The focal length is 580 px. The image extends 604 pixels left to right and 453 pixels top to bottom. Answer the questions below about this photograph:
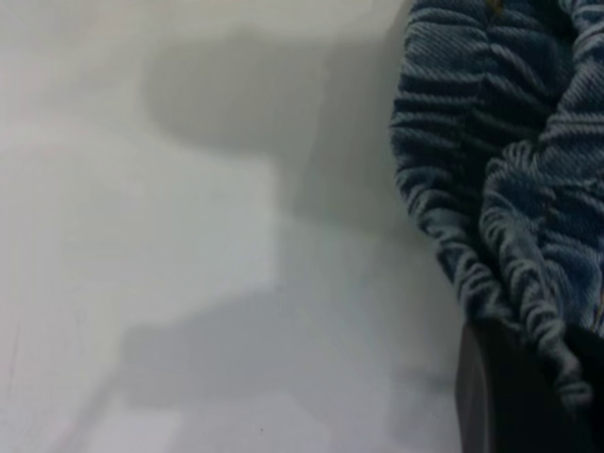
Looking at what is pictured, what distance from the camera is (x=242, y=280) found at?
167mm

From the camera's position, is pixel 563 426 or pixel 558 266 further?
pixel 558 266

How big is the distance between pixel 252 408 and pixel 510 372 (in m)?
0.090

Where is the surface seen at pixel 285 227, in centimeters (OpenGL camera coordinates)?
(-0.7, 0.2, -16.5)

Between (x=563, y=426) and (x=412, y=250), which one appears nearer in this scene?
(x=563, y=426)

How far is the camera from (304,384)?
172 mm

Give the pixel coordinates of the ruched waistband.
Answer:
[491,188]

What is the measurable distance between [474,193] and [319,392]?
0.073 metres

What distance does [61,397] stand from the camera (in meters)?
0.168

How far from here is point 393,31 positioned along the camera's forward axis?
0.160 m

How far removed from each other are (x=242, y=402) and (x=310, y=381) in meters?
0.021

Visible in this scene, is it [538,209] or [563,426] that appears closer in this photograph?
[563,426]

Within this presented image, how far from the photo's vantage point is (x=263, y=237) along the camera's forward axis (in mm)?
165

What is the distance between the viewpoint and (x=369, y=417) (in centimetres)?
17.4

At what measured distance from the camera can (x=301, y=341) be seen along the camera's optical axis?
0.170 meters

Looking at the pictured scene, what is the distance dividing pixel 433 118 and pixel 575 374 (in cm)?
7.6

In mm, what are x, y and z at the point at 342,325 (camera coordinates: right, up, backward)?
(10, -27, -170)

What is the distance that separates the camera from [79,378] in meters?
0.167
